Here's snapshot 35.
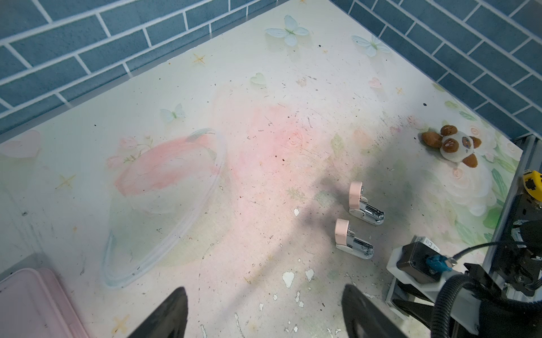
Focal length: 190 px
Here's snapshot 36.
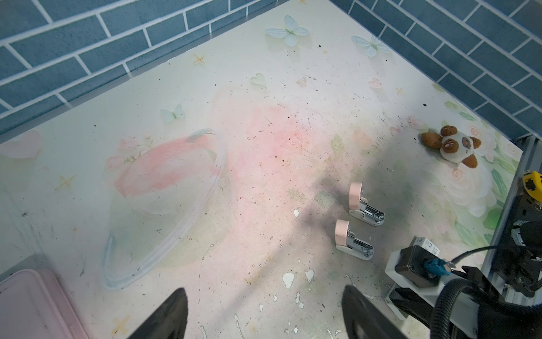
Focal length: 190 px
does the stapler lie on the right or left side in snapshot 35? right
